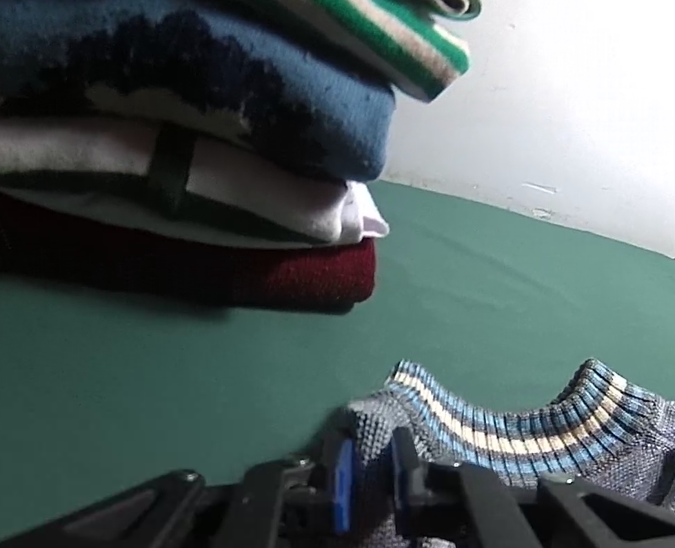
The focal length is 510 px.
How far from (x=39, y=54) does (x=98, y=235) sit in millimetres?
110

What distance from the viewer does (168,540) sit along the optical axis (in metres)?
0.069

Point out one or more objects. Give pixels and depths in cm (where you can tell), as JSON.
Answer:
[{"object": "grey sweater", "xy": [628, 463], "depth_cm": 20.2}, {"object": "blue-and-cream striped collar", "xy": [538, 424]}]

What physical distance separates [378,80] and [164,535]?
0.701 ft

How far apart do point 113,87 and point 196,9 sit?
0.051 meters

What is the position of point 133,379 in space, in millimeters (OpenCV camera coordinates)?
(-102, 50, 236)

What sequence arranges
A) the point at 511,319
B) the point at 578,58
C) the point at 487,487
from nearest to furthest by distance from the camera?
the point at 487,487
the point at 511,319
the point at 578,58

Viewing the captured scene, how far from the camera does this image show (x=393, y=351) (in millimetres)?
304

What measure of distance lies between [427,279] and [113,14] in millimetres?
277

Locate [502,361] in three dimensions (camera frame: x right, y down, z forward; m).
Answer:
(0.109, 0.058, 0.323)

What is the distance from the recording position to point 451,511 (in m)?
0.089

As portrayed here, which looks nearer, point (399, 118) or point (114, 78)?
point (114, 78)

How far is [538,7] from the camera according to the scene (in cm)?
40.2

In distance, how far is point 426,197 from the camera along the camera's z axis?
0.488 metres

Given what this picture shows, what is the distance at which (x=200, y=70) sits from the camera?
0.201 metres

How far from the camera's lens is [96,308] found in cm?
26.5

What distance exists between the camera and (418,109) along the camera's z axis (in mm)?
463

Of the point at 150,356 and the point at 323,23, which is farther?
the point at 150,356
